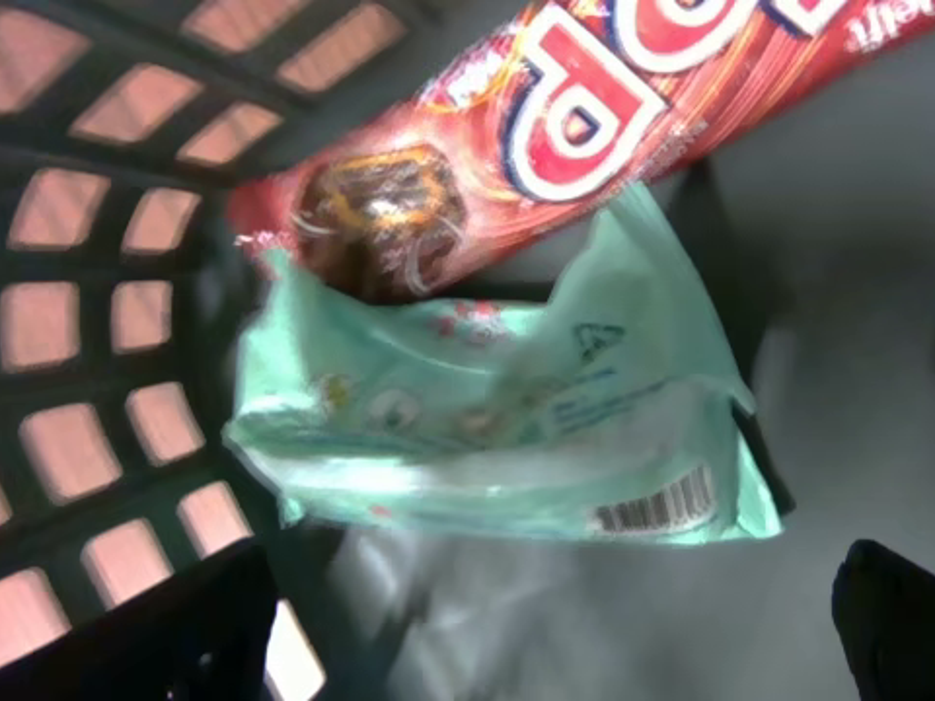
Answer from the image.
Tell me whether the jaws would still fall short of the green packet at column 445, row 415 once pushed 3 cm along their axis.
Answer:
yes
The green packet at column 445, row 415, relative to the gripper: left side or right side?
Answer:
left
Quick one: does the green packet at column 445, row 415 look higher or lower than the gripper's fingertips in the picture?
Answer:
higher
